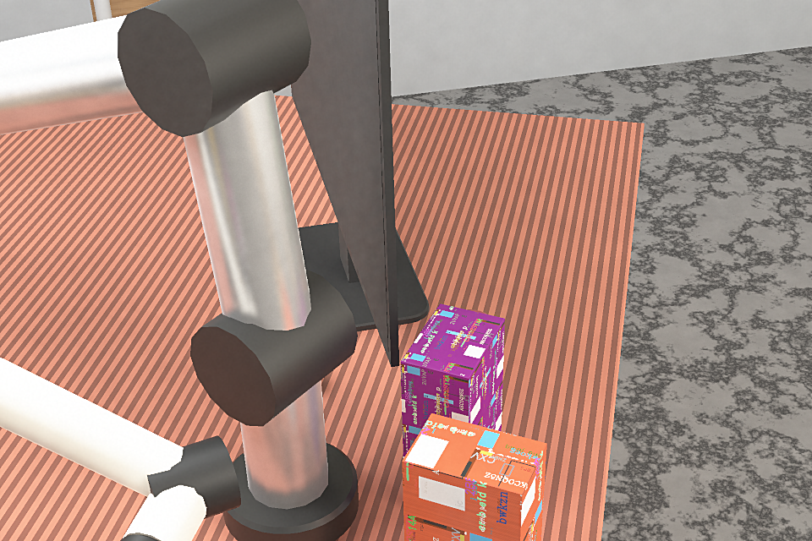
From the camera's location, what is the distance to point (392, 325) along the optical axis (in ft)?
3.558

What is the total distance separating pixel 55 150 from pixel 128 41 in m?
0.897

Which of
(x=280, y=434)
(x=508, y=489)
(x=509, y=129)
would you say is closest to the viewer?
(x=508, y=489)

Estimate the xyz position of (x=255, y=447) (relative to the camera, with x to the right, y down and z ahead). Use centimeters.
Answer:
(-12.8, 15.1, 101.9)

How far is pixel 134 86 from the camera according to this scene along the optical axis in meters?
0.859

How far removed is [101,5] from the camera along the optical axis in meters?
2.154

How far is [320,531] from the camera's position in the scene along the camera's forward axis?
1040 mm

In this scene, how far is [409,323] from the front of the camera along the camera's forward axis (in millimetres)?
1329

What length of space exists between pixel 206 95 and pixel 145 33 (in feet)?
0.207

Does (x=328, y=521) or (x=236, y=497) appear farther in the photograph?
(x=328, y=521)

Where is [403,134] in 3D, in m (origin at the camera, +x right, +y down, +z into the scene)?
(-0.003, -0.193, 1.703)

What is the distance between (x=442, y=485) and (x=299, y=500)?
0.615 feet

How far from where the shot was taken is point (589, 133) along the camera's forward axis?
66.69 inches

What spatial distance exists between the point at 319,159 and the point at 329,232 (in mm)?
109

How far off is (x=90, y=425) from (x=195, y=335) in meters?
0.125

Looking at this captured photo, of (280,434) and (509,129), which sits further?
(509,129)

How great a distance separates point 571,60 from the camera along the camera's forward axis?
371.9cm

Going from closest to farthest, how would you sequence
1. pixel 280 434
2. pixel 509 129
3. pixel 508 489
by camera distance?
pixel 508 489 → pixel 280 434 → pixel 509 129

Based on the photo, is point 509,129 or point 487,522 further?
point 509,129

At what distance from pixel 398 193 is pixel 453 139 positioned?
0.165 m

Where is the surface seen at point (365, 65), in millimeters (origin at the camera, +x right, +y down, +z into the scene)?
(-34, -172, 1004)

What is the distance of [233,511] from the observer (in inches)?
41.27

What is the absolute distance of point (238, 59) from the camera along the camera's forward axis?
0.822 metres
